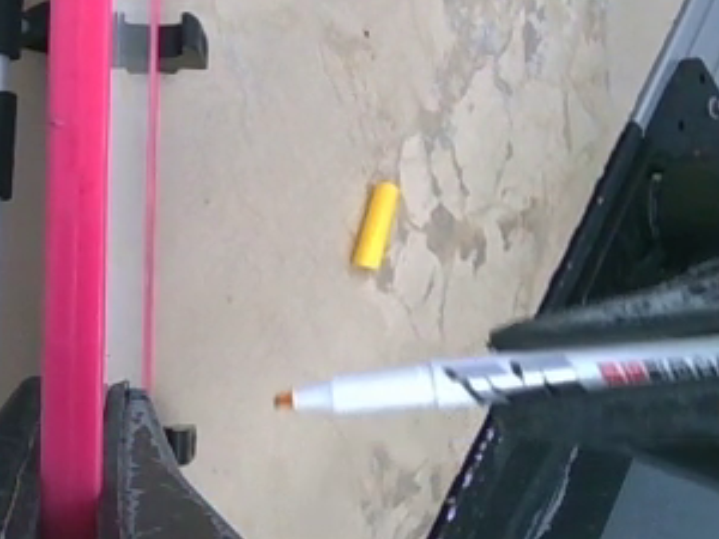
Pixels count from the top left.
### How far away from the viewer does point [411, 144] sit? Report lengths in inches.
20.0

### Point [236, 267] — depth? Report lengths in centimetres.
42.9

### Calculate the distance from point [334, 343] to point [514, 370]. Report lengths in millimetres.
259

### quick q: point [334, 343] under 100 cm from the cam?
yes

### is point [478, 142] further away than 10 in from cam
yes

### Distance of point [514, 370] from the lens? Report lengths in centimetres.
21.6

